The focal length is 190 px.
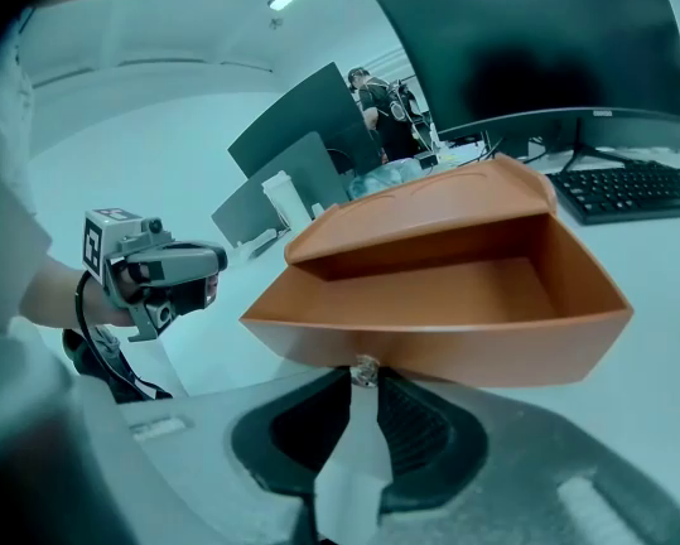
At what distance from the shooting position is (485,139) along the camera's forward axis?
1.037 feet

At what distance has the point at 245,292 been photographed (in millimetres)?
441

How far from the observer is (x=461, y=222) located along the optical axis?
0.110m

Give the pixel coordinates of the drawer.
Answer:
(466, 322)

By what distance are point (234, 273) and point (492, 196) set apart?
752mm

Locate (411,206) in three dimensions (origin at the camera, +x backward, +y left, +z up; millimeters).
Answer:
(-170, -69, 65)

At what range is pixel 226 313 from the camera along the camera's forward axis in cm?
39.9

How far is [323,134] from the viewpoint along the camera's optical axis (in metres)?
0.616

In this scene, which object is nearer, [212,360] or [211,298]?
[211,298]

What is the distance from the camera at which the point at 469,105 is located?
0.627 feet

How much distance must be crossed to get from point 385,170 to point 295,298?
1.606 ft

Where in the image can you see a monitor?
(529, 37)

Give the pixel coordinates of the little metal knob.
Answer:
(365, 371)

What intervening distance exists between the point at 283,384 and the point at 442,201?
0.579 ft

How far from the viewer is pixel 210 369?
257 millimetres

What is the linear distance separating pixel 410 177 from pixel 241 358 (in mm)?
478

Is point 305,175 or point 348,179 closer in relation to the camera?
point 305,175

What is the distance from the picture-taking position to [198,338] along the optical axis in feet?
1.211

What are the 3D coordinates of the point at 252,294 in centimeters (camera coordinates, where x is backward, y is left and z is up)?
(-40.3, 19.0, -4.8)

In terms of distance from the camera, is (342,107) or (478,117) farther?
(342,107)
